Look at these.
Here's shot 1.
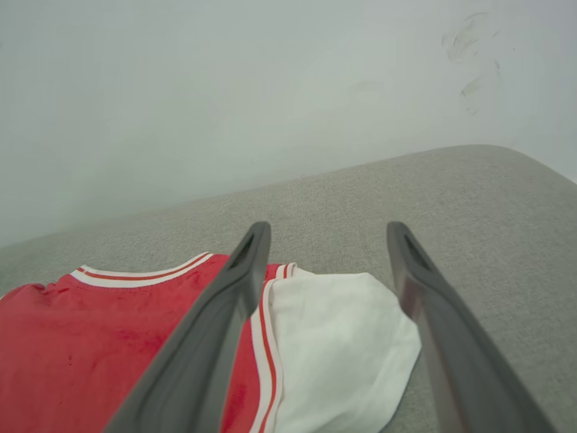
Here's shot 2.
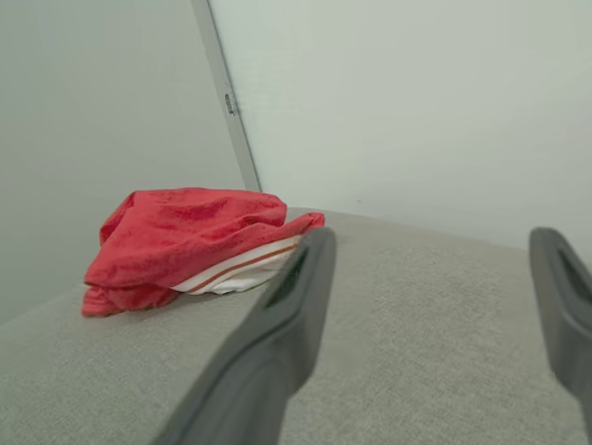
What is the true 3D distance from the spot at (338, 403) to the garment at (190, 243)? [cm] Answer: about 20.6 cm
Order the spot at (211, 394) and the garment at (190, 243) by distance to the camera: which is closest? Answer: the spot at (211, 394)
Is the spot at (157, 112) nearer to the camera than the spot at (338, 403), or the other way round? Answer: the spot at (338, 403)
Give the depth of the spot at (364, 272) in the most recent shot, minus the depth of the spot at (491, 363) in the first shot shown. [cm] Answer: 39.3 cm
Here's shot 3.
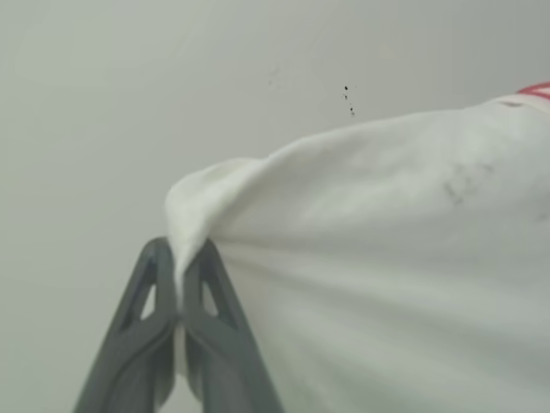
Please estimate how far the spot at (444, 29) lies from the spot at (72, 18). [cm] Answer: about 42.2 cm
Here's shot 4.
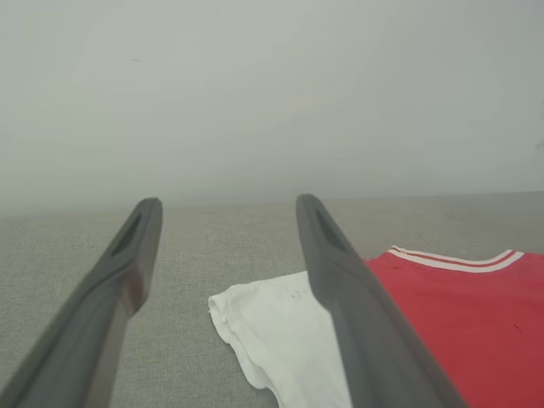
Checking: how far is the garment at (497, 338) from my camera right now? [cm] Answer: about 29.7 cm
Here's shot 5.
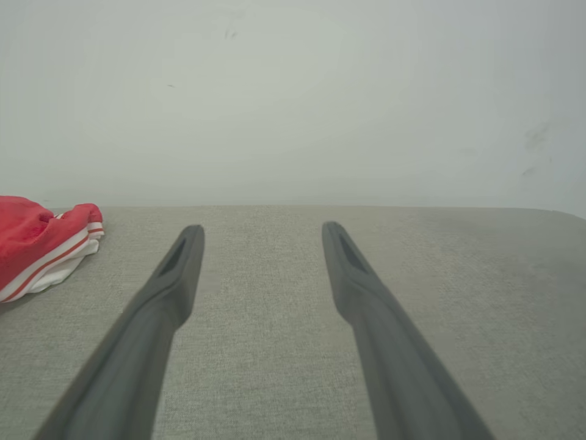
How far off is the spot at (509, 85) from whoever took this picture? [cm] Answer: about 64.5 cm
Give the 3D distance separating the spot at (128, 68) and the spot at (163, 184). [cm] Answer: about 21.8 cm
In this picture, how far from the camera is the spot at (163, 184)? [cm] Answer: about 59.4 cm
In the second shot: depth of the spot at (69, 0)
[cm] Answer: about 79.3 cm
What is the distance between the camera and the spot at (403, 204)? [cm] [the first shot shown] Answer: about 30.5 cm
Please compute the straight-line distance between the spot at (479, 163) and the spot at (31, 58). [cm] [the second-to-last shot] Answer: about 84.7 cm
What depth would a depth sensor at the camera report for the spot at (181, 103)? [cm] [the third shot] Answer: about 56.0 cm
